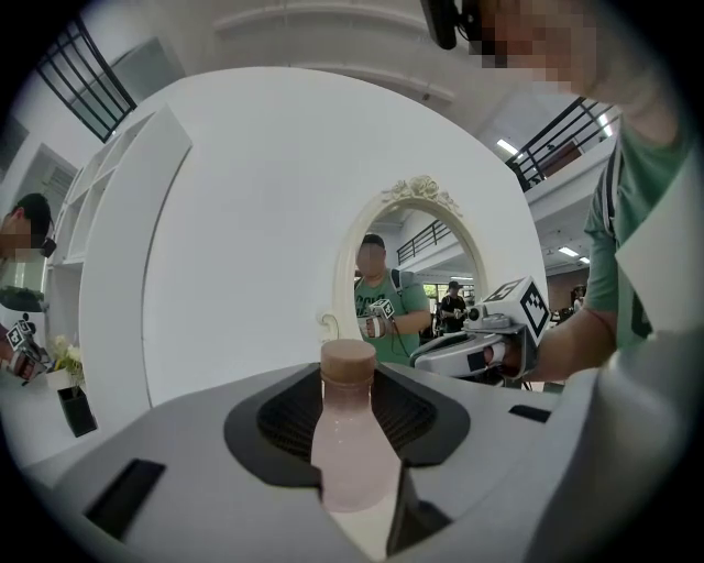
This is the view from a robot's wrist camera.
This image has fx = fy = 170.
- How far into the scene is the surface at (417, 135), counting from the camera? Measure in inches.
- 22.5 inches
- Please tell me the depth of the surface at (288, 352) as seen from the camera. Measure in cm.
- 39.8 centimeters
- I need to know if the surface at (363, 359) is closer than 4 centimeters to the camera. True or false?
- false
